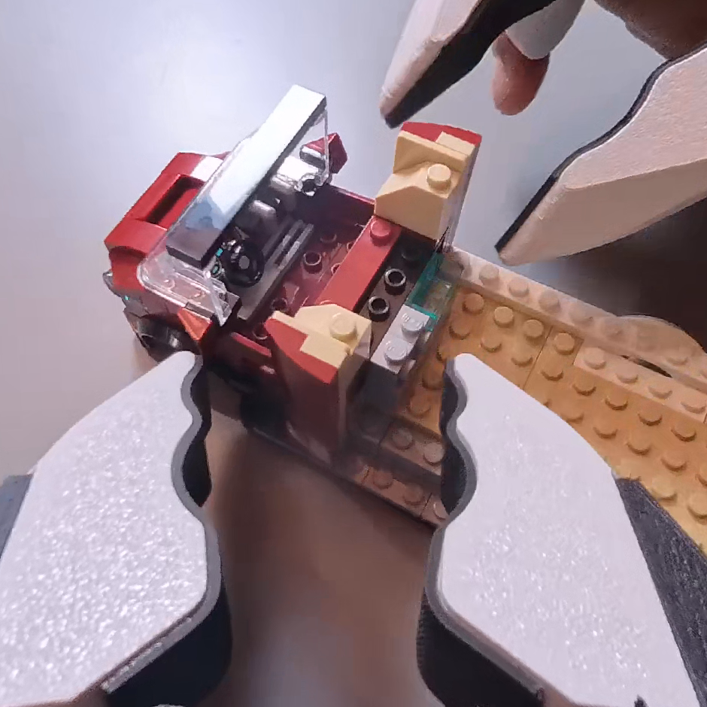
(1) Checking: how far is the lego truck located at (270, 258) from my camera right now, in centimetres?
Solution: around 14.0 centimetres
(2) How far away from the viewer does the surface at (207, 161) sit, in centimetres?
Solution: around 15.3 centimetres
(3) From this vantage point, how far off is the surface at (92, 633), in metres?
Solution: around 0.065 metres
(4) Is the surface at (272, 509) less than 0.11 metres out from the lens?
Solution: no
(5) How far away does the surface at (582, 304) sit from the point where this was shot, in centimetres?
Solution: around 15.3 centimetres
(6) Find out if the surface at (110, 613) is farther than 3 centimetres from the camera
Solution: yes
